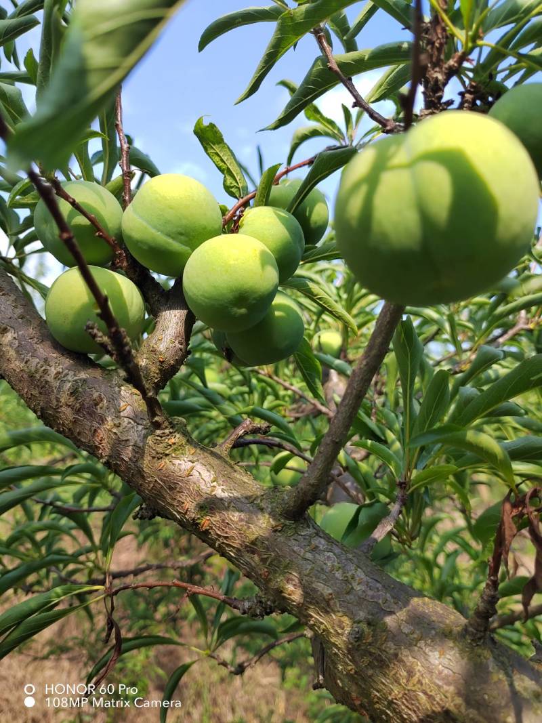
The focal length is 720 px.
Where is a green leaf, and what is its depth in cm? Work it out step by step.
Pixel: (347, 68)
Edges: (267, 127), (408, 43)
Size in the image = sqrt((408 - 267)**2 + (127 - 43)**2) = 164 px
Real size ~ 8.0 cm
Distance = focal length * real size / size in the image = 720 * 8.0 / 164 = 35.1 cm
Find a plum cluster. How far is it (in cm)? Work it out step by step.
Pixel: (188, 254)
Edges: (45, 247), (295, 271)
Size in the image = sqrt((295 - 45)**2 + (271 - 247)**2) = 251 px
Real size ~ 13.6 cm
Distance = focal length * real size / size in the image = 720 * 13.6 / 251 = 39.0 cm
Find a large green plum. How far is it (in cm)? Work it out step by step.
Pixel: (170, 222)
Edges: (137, 259), (202, 183)
Size in the image = sqrt((202 - 137)**2 + (259 - 183)**2) = 100 px
Real size ~ 5.3 cm
Distance = focal length * real size / size in the image = 720 * 5.3 / 100 = 38.2 cm
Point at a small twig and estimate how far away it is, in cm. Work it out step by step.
Pixel: (104, 305)
Edges: (30, 169), (158, 425)
Size in the image = sqrt((158 - 30)**2 + (425 - 169)**2) = 286 px
Real size ~ 11.8 cm
Distance = focal length * real size / size in the image = 720 * 11.8 / 286 = 29.7 cm
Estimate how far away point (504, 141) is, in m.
0.240
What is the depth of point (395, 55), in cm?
33.0
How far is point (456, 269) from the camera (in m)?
0.240
